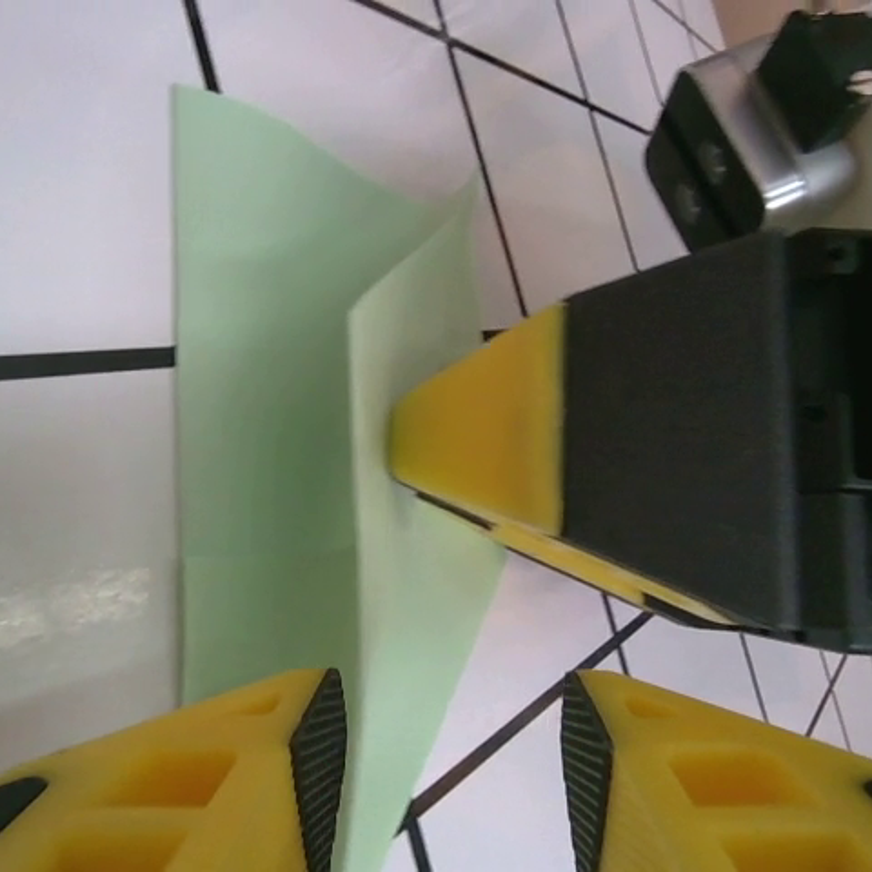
My fingers need to get to the part-folded green paper sheet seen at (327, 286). Left or right, up or down, forward or back, by how much each? (Unit: inches) Count right and up and forward as positive. (-1, +1, +4)
